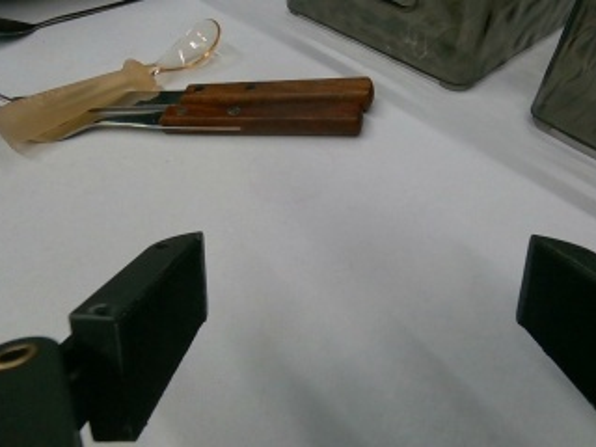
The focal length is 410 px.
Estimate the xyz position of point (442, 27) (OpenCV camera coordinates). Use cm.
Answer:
(6.9, -9.4, 18.9)

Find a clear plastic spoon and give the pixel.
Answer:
(95, 88)

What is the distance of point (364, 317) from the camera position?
0.134 metres

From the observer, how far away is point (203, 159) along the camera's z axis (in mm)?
193

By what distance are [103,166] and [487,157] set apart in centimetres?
17.7

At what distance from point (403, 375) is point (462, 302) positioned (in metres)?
0.033

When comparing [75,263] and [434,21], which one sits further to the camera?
[434,21]

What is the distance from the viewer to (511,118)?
0.613ft

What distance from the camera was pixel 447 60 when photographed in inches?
7.76

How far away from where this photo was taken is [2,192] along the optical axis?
0.194 meters

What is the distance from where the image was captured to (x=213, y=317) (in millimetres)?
141

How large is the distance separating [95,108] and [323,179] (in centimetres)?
12.9

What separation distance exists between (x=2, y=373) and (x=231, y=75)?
20.7cm

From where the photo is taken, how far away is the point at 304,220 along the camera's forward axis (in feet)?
0.532

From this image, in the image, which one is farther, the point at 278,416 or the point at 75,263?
the point at 75,263

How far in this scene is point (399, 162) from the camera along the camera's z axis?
0.579 ft

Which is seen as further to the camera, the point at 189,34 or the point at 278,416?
the point at 189,34

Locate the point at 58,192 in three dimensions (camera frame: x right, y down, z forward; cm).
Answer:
(-10.8, -1.4, 18.9)
